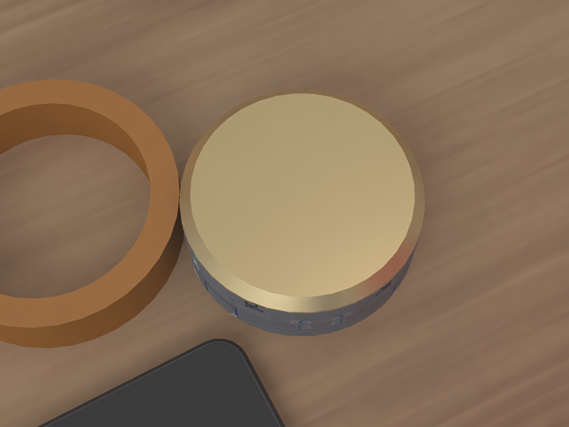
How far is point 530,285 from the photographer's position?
372 millimetres

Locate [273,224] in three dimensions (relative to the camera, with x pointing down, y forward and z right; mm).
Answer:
(4, 344, -4)

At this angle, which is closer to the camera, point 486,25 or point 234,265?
point 234,265

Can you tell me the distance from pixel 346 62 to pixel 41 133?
12.4 centimetres

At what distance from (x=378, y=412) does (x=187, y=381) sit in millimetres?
67

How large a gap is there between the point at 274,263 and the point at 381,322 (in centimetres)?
5.3

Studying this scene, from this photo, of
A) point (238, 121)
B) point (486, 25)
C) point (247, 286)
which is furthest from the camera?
point (486, 25)

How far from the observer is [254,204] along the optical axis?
34.7cm

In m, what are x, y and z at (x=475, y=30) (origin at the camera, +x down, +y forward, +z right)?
(-0.075, 0.417, 0.078)

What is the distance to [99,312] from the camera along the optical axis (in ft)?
1.129

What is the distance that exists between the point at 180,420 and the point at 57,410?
0.045 m

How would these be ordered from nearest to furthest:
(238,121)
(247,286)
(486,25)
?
(247,286)
(238,121)
(486,25)

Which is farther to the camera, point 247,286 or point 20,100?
point 20,100

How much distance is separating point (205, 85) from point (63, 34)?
6.4 cm

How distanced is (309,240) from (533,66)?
134 mm

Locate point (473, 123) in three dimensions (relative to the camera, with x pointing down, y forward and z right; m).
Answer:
(-0.035, 0.399, 0.074)

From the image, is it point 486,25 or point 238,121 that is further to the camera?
point 486,25

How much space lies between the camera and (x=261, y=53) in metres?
0.412

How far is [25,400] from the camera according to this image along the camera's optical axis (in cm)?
35.5

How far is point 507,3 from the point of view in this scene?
0.422 meters

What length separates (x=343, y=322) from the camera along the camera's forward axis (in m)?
0.353

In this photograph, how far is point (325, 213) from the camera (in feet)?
1.133

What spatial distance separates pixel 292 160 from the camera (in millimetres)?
353
